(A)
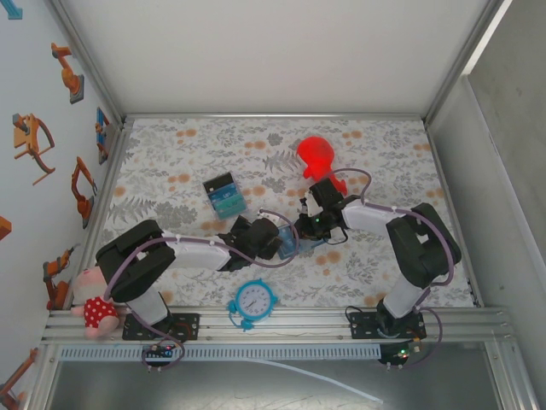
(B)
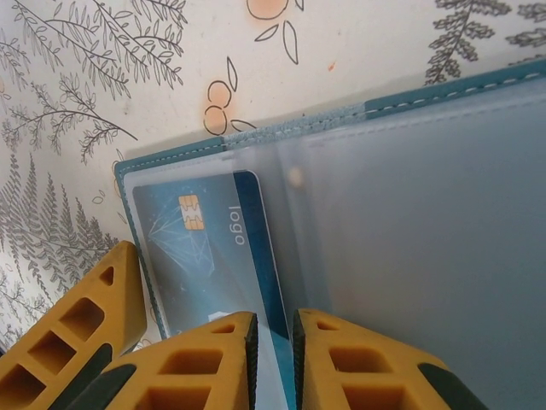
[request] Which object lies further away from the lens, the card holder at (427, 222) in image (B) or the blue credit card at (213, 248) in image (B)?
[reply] blue credit card
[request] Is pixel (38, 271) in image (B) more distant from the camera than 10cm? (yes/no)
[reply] Yes
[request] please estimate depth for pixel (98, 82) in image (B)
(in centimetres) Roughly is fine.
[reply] 13
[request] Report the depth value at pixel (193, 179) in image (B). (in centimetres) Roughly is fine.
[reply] 10
